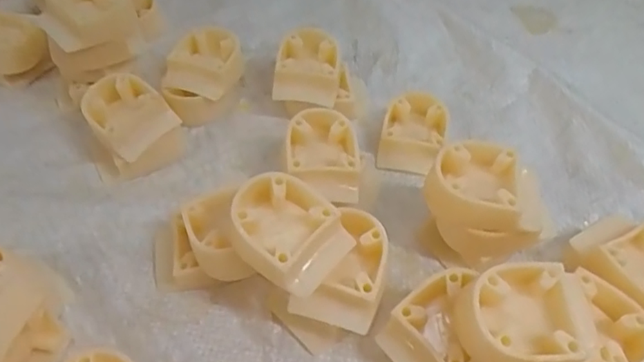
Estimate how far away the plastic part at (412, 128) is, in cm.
37.3
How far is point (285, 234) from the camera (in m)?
0.26
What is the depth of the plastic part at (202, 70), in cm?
39.7
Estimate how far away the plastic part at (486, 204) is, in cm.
31.0
